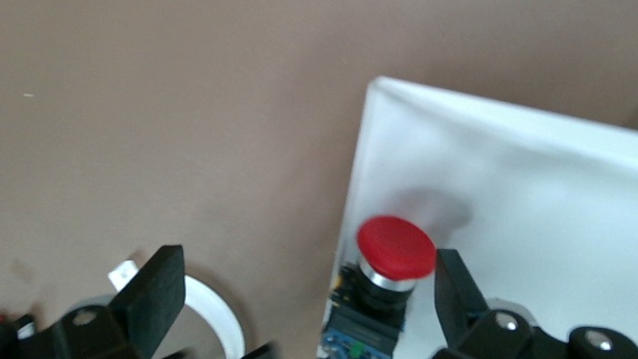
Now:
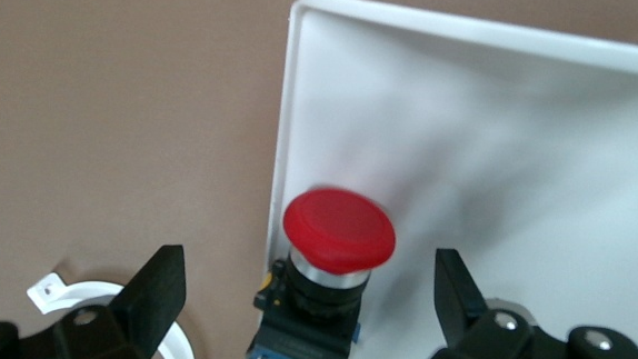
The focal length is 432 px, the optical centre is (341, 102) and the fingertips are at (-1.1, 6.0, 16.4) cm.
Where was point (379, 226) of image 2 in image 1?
[425, 247]
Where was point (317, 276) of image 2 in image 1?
[380, 281]
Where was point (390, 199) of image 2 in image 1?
[433, 227]
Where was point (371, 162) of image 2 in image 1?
[420, 199]
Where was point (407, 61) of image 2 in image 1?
[449, 127]
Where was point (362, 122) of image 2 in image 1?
[418, 170]
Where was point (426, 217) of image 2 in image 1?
[459, 241]
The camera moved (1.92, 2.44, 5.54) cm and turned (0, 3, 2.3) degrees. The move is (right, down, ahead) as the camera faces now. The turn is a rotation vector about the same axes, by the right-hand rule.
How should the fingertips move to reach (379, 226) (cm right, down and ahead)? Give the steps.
Match in image 1: (425, 247)
Lens distortion: small
With the camera's turn undone = (425, 247) rotated by (0, -3, -2.3) degrees = (407, 243)
Parallax in x = 407 - 379 = 28 px
Pixels from centre = 407 - 341 = 66 px
Depth = (focal length * move right - pixels from centre * move ahead) / parallax = (432 * 1.92 - 66 * 5.54) / 28 = (829.44 - 365.64) / 28 = 463.8 / 28 = 16.6 cm
Right of the camera = (x - centre x) * depth / focal length = (379 - 341) * 16.6 / 432 = 1.5 cm
Down from the camera = (y - centre y) * depth / focal length = (226 - 102) * 16.6 / 432 = 4.8 cm
Offset = (right, down, depth) - fingertips = (1.5, 4.8, 16.6) - (-1.1, 6.0, 16.4) = (2.6, -1.2, 0.2) cm
Between the fingers? maybe
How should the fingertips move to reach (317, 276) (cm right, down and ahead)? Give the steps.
Match in image 1: (380, 281)
Lens distortion: small
With the camera's turn undone = (380, 281) rotated by (0, -3, -2.3) degrees = (364, 279)
Parallax in x = 364 - 317 = 47 px
Pixels from centre = 364 - 341 = 23 px
Depth = (focal length * move right - pixels from centre * move ahead) / parallax = (432 * 1.92 - 23 * 5.54) / 47 = (829.44 - 127.42) / 47 = 702.02 / 47 = 14.9 cm
Right of the camera = (x - centre x) * depth / focal length = (317 - 341) * 14.9 / 432 = -0.8 cm
Down from the camera = (y - centre y) * depth / focal length = (276 - 102) * 14.9 / 432 = 6.0 cm
Offset = (right, down, depth) - fingertips = (-0.8, 6.0, 14.9) - (-1.1, 6.0, 16.4) = (0.3, 0.0, -1.5) cm
Between the fingers? yes
